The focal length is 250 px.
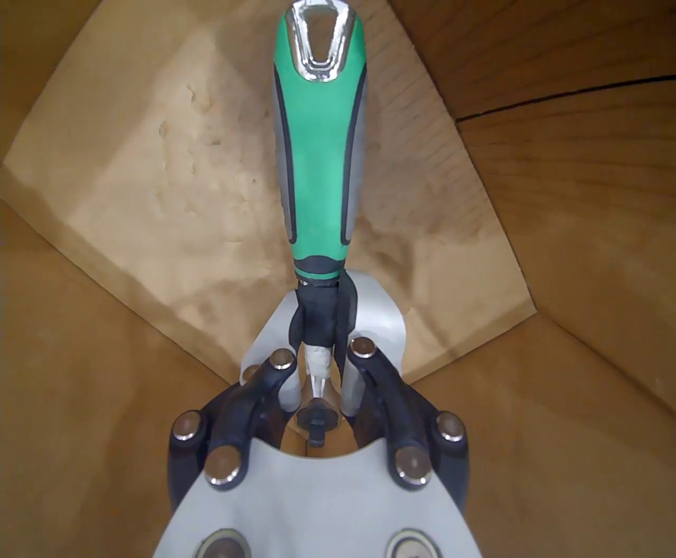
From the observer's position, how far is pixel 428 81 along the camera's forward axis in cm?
12.0

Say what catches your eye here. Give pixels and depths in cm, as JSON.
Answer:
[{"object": "green-handled screwdriver", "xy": [319, 159], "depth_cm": 7.8}]

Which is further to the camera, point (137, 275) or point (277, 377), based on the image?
point (137, 275)

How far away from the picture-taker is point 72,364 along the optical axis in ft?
0.394

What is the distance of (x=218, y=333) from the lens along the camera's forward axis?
178 mm

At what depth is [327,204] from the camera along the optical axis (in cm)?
8.6

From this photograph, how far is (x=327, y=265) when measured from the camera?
10.3 centimetres

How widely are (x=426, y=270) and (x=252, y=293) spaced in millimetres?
115

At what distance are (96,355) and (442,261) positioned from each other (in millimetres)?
208

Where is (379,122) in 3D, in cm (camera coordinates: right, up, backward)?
(2.2, 8.0, -12.8)

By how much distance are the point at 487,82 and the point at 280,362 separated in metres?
0.127

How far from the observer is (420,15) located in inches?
3.74

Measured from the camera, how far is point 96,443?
112 millimetres

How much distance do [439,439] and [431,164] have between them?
5.10 inches

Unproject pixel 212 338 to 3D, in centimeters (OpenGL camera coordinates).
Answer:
(-8.8, -4.3, -18.0)

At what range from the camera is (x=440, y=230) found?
15.5cm

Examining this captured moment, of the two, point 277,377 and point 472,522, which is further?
point 472,522
